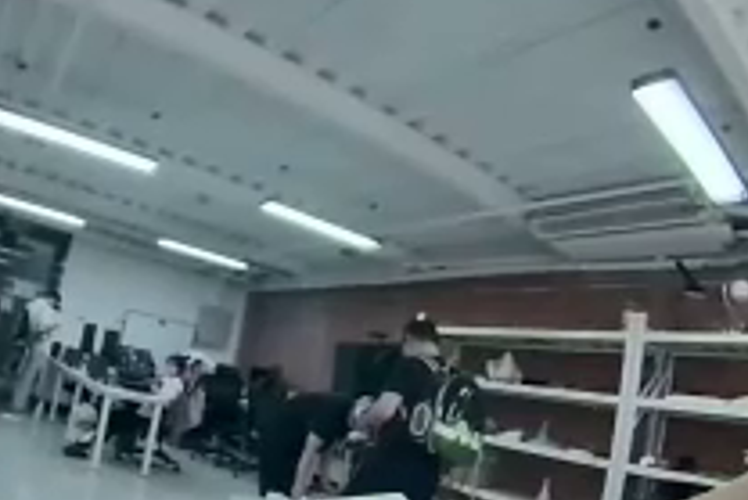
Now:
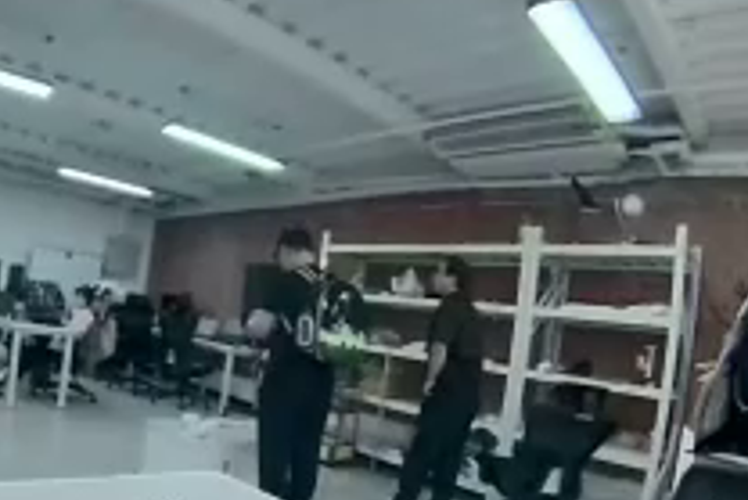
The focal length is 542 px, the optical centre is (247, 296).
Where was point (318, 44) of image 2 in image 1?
[418, 126]
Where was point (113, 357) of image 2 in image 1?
[199, 427]
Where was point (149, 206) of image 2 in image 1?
[243, 279]
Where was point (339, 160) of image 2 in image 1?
[436, 239]
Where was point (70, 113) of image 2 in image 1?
[172, 186]
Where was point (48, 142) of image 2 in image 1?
[149, 213]
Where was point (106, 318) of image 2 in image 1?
[195, 387]
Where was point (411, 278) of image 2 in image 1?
[509, 363]
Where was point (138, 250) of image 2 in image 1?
[230, 321]
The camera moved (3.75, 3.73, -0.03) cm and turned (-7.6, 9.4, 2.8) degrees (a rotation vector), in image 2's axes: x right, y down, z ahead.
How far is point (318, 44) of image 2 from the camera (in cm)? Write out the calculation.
Match in image 1: (418, 126)
Lens distortion: too large to triangulate
Depth ≈ 346.4 cm
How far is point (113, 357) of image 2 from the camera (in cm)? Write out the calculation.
Match in image 1: (199, 427)
Lens distortion: small
Without the rotation = (199, 427) rotated by (7.6, -9.4, -2.8) degrees = (114, 360)
Disparity in y = 360 - 357 = 3 px, too small to triangulate
Depth ≈ 539.1 cm
